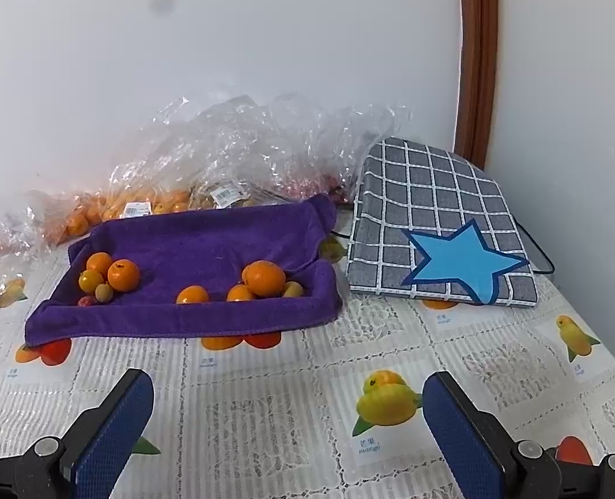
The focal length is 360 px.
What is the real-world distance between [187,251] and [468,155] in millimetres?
582

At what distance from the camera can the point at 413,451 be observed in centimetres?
23.5

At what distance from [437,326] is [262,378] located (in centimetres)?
18.6

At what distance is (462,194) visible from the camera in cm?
49.9

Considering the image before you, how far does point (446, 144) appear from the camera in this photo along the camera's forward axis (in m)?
0.697

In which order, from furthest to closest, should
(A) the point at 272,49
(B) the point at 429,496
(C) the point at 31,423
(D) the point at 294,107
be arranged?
1. (A) the point at 272,49
2. (D) the point at 294,107
3. (C) the point at 31,423
4. (B) the point at 429,496

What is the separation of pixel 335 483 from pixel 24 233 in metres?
0.579

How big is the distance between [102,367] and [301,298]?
222 millimetres

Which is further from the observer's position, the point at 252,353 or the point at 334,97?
the point at 334,97

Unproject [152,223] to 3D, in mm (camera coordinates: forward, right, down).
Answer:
(498, -232, -43)

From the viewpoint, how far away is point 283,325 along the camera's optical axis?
0.345 metres

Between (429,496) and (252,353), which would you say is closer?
(429,496)

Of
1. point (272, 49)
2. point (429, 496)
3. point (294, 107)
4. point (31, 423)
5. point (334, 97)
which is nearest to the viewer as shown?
point (429, 496)

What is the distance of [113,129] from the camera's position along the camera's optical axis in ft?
1.833

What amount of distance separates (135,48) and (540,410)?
0.748 meters

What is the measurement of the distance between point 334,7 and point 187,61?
0.890ft

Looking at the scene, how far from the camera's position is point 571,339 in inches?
12.15

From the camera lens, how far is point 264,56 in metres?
0.549

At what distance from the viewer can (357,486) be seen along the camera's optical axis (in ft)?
0.707

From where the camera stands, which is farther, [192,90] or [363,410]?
[192,90]

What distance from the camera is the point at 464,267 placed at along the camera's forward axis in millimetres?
394

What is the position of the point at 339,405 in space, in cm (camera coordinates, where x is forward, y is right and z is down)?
(27.8, 2.9, 13.1)

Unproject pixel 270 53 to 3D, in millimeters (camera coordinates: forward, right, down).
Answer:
(548, -59, -343)
